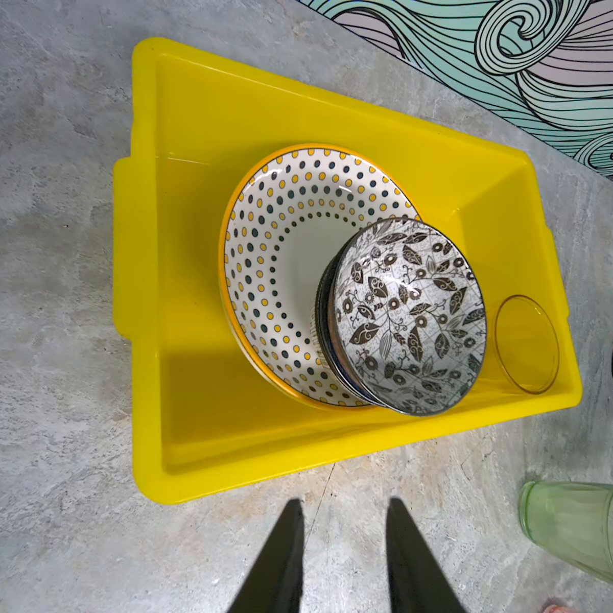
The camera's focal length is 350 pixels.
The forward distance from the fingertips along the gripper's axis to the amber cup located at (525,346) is 24.6 centimeters.
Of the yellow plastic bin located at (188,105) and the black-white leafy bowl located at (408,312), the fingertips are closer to the black-white leafy bowl.
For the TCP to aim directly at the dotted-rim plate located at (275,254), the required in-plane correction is 5.2 centimeters left and 0.4 centimeters up.
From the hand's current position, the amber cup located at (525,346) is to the right.
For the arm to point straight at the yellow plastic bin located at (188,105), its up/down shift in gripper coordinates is 10.2 centimeters up.
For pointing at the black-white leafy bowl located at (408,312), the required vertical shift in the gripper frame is down.
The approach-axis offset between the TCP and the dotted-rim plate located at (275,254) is 20.8 centimeters.
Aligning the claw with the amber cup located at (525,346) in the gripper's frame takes 19.4 centimeters right and 10.1 centimeters down.
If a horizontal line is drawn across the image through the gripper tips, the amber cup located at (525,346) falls above it.
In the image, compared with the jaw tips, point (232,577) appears lower.
